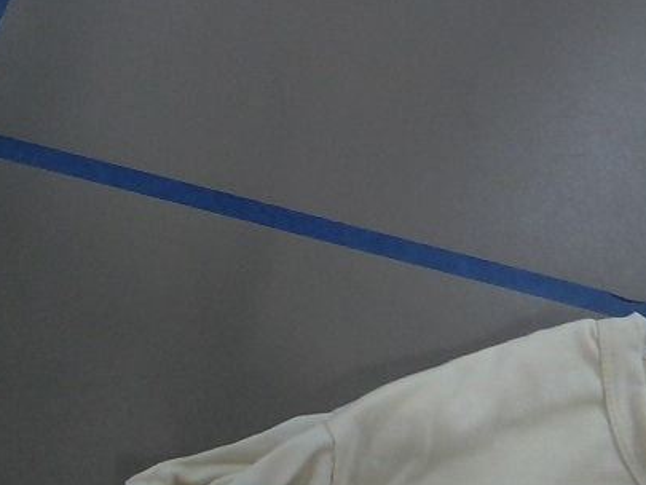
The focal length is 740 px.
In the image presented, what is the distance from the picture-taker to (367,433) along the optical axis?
284mm

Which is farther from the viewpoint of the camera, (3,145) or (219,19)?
(219,19)

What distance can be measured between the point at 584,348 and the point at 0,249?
0.239 metres

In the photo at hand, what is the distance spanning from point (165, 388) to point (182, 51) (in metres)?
0.154

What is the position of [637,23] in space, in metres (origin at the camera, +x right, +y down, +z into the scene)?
(0.158, -0.110, 0.369)

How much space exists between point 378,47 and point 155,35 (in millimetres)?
106

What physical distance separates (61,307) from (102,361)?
2.8 centimetres

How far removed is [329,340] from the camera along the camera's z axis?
0.302m

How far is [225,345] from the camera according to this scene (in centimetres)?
29.7

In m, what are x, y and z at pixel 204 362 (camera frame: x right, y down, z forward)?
(-0.046, 0.047, 0.294)

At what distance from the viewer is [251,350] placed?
297 mm

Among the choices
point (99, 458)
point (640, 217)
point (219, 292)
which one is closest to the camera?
point (99, 458)

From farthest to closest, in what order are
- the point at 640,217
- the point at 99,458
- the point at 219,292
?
the point at 640,217 > the point at 219,292 > the point at 99,458

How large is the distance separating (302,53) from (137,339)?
0.151 m

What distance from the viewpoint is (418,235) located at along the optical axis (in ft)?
1.054

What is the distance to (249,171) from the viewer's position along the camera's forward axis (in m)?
0.324

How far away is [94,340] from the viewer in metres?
0.293

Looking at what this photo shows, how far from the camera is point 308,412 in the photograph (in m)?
0.292

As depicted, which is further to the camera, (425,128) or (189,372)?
(425,128)

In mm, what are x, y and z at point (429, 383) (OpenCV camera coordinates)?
(41, 55, 293)

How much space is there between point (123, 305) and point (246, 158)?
0.082 m

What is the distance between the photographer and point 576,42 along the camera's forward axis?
36.2cm

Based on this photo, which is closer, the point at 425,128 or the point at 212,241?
the point at 212,241
